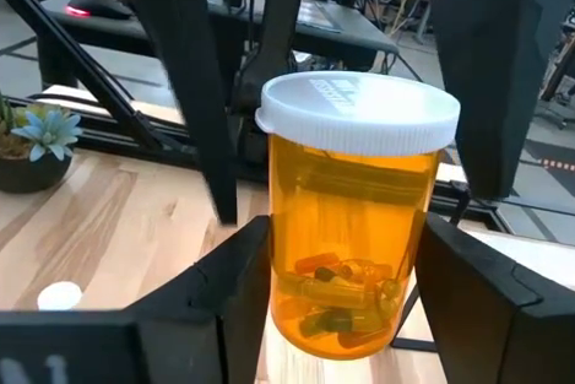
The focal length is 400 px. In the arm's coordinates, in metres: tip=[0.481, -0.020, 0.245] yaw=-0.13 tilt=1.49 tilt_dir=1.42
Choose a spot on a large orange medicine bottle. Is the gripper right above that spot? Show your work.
Large orange medicine bottle: pixel (354, 225)
Where the gripper would land: (339, 232)
Error right in the image: about -0.002 m
Error up in the image: about -0.017 m
Image right, in the arm's axes = (cos(yaw), sin(yaw)) = (cos(-0.13), sin(-0.13)) = (0.992, -0.130)
Image up, in the arm's axes = (-sin(yaw), cos(yaw)) = (0.130, 0.992)
Move = error right * image right + error up * image up = -0.002 * (0.992, -0.130) + (-0.017) * (0.130, 0.992) = (-0.004, -0.017) m
New position = tip + move = (0.481, -0.020) + (-0.004, -0.017) = (0.477, -0.037) m
Distance to move = sqrt((-0.004)^2 + (-0.017)^2) = 0.017 m
Lined up (within 0.02 m)? 0.017 < 0.02, so yes
